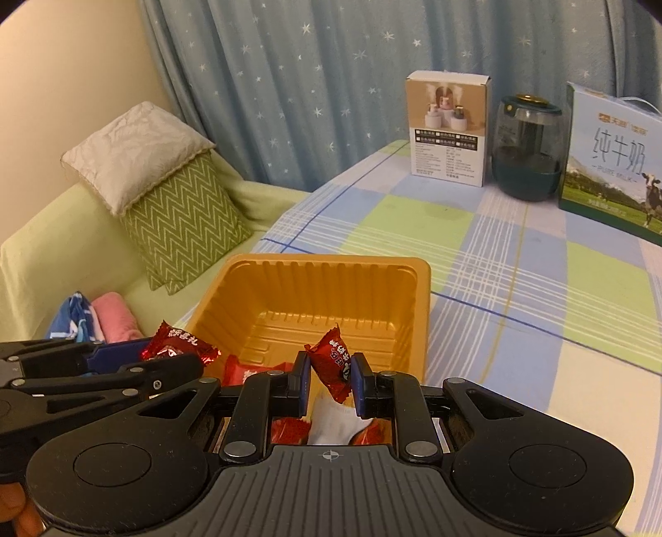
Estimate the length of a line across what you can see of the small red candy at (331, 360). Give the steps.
True size ≈ 3.1 cm
Endpoints: (322, 338), (346, 397)
Size in pixels = sqrt((346 - 322)^2 + (397 - 338)^2) = 64 px
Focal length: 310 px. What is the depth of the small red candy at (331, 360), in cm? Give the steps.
Distance = focal length * true size / size in pixels = 310 * 3.1 / 64 = 15.0 cm
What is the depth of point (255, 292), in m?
0.341
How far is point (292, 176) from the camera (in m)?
1.106
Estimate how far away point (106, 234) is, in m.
0.850
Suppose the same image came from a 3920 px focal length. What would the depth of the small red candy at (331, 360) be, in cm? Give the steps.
Distance = focal length * true size / size in pixels = 3920 * 3.1 / 64 = 189.9 cm
